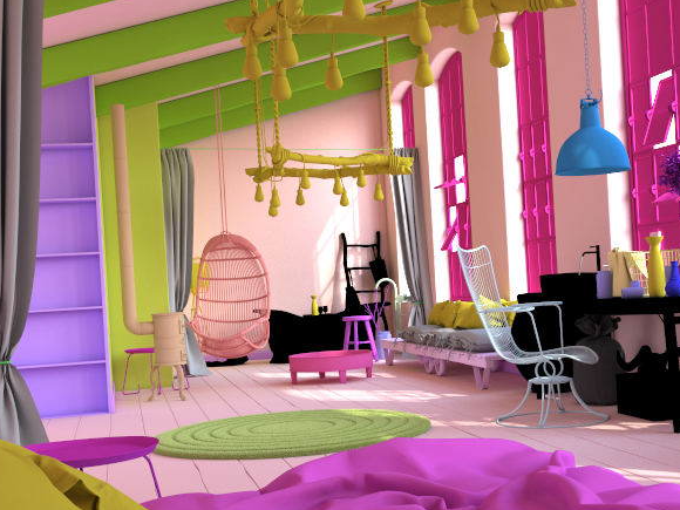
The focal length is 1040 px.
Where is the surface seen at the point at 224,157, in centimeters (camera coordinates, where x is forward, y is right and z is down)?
(1488, -162, -137)

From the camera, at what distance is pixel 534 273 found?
10.5m

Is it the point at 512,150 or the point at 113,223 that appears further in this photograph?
the point at 113,223

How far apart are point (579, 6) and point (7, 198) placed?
221 inches

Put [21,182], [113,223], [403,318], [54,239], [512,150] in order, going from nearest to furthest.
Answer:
[21,182], [54,239], [512,150], [113,223], [403,318]

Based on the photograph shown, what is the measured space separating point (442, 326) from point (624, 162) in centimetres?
467

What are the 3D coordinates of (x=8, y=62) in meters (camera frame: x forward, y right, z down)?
(4.67, -1.43, -0.83)

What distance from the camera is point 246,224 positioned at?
1491cm

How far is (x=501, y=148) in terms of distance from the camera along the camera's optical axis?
10621 millimetres

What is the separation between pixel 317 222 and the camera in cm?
1512

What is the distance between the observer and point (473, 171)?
11.5m

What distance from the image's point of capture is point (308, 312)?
15.0 m

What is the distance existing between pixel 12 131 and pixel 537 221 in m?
6.62

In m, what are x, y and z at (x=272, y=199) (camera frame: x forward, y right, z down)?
(10.25, -0.65, -0.54)

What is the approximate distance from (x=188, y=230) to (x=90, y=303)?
3.64 metres

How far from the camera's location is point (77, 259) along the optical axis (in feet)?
30.7

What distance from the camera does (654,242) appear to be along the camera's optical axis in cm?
644

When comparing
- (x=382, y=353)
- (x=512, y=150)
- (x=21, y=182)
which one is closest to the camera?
(x=21, y=182)

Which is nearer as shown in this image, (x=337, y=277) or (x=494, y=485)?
(x=494, y=485)

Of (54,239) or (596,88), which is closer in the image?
(596,88)

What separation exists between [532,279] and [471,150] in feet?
5.90

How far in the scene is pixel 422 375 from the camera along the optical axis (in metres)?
10.8

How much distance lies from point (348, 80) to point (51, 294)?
23.0 feet
